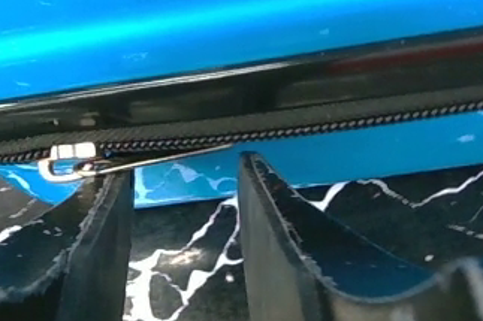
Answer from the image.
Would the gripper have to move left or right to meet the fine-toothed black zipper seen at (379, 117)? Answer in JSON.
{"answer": "right"}
